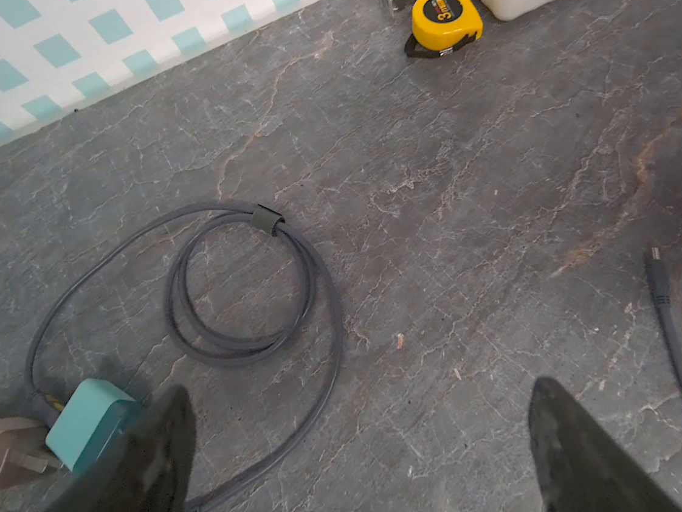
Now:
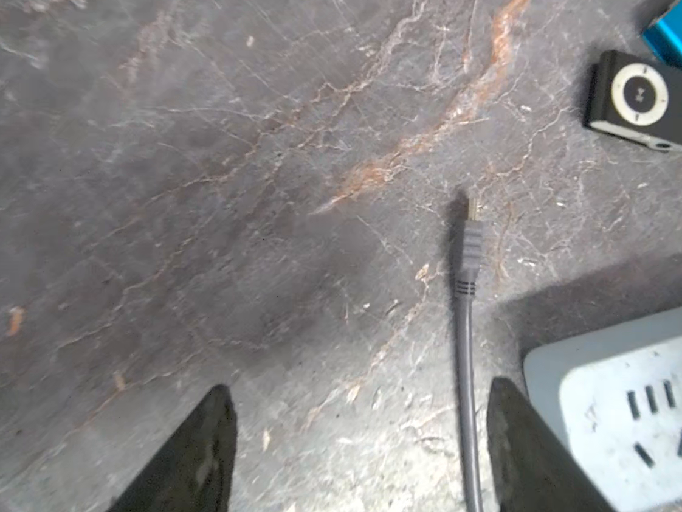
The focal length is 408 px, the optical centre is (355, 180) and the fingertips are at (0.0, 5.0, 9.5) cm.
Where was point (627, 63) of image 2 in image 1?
out of view
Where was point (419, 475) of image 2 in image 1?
[664, 445]
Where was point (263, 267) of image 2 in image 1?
[527, 308]
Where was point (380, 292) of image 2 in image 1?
[603, 321]
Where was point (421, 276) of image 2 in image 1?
[628, 310]
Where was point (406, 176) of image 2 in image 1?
[602, 252]
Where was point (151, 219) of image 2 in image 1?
[461, 285]
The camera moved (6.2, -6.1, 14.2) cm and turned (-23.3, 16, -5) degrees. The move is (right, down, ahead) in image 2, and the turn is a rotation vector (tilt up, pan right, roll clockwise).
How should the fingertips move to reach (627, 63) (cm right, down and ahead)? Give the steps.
In image 1: out of view, so can't triangulate
Depth by eye ≈ 15.7 cm
Right of the camera ≈ 10.4 cm
Down from the camera ≈ -4.2 cm
From the fingertips = (right, down, depth) - fingertips = (10.4, -4.2, 15.7) - (0.0, 5.0, 9.5) = (10.4, -9.2, 6.2) cm
Is that point where the fingertips would close? no
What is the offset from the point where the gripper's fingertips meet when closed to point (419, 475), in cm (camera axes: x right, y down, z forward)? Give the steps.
In image 1: (664, 445)
Lens distortion: small
Corrected for the turn = (664, 445) rotated by (23.3, -16, 5) degrees = (472, 245)
Parallax in y = 245 - 475 = -230 px
Pixels from centre = 245 - 180 = 65 px
Depth = (focal length × move down - pixels from centre × move ahead) / parallax = (408 × (-6.1) - 65 × 14.2) / (-230) = (-2488.8 - 923) / (-230) = -3411.8 / (-230) = 14.8 cm
Right of the camera ≈ 2.3 cm
Down from the camera ≈ 10.1 cm
From the fingertips = (right, down, depth) - fingertips = (2.3, 10.1, 14.8) - (0.0, 5.0, 9.5) = (2.3, 5.1, 5.3) cm
Is that point where the fingertips would close? no
